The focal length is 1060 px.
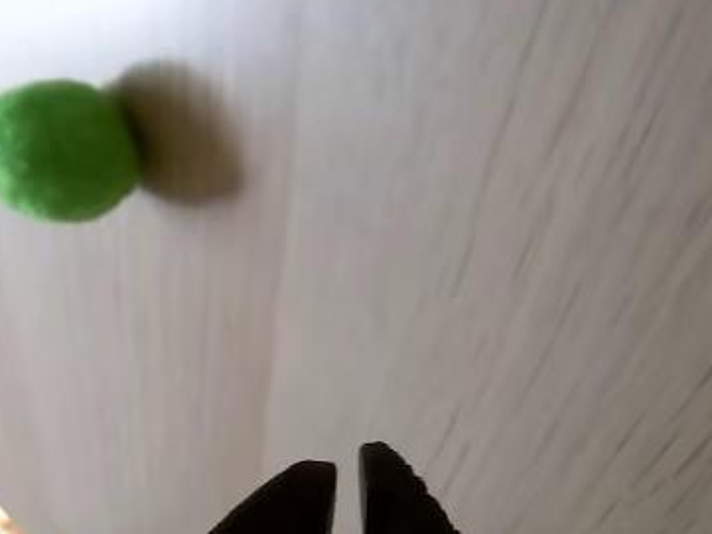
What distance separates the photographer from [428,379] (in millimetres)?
240

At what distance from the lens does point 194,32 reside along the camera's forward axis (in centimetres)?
23.5

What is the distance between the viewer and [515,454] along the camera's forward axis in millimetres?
232

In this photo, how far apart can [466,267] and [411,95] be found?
0.122ft

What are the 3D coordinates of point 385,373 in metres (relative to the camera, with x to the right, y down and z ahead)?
(0.007, 0.025, 0.251)

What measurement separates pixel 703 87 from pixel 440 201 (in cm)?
6.5

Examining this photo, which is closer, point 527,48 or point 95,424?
point 527,48

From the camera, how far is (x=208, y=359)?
315 millimetres

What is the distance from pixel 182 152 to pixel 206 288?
45mm

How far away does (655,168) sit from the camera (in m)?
0.166

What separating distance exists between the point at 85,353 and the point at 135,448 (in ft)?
0.134

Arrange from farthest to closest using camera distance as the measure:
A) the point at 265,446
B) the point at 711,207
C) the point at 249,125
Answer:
1. the point at 265,446
2. the point at 249,125
3. the point at 711,207

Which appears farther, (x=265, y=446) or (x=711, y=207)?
(x=265, y=446)

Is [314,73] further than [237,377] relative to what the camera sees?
No

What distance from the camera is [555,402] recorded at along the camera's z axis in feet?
0.699

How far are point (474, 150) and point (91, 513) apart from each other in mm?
345

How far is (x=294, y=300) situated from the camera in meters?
0.263

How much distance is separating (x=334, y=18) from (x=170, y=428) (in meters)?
0.202

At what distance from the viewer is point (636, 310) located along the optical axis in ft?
0.608

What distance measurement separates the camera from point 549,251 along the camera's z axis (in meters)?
0.193

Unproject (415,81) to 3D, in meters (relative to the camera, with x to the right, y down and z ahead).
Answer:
(0.011, -0.035, 0.194)

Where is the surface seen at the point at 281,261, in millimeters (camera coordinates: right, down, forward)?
(-18, -2, 259)

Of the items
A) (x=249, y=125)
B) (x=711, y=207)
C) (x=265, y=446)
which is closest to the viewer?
(x=711, y=207)
